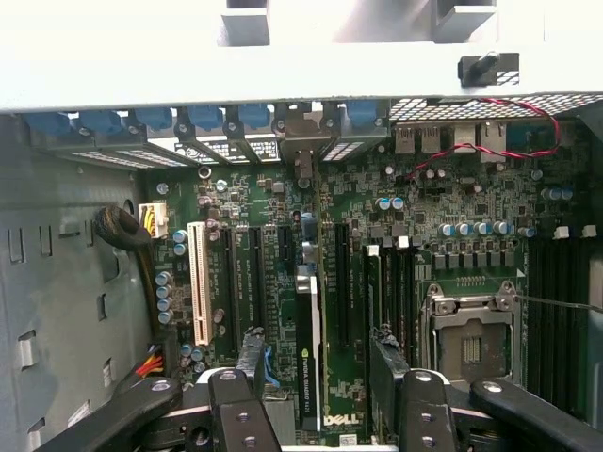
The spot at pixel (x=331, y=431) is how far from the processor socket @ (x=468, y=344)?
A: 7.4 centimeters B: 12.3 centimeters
B
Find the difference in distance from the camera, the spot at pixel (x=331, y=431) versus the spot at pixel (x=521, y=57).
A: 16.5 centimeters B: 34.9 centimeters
A
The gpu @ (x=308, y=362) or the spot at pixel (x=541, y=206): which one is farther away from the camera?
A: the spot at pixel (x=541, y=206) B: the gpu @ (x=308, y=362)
A
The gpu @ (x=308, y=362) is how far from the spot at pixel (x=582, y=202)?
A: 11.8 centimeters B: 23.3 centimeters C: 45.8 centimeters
B
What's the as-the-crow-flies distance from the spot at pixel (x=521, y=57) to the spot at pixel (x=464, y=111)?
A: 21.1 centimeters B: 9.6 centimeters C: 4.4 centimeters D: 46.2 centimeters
B
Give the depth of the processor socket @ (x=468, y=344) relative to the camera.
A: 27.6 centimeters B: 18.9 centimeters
A
